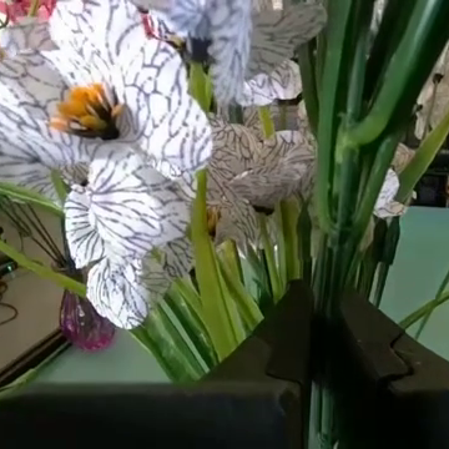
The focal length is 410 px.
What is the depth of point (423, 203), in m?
0.689
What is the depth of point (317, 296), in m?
0.092
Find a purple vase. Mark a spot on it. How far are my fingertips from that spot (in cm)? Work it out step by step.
Where the fingertips would meet: at (316, 298), depth ~ 11.0 cm
Purple vase: at (89, 329), depth ~ 44.7 cm
Forward = object depth - fingertip depth = 44.7 - 11.0 = 33.7 cm
Right of the fingertips ~ -22.2 cm
Down from the fingertips ~ 9.4 cm
Total distance = sqrt(forward**2 + right**2 + down**2) = sqrt(33.7**2 + (-22.2)**2 + 9.4**2) = 41.4 cm
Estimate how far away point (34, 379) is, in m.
0.427
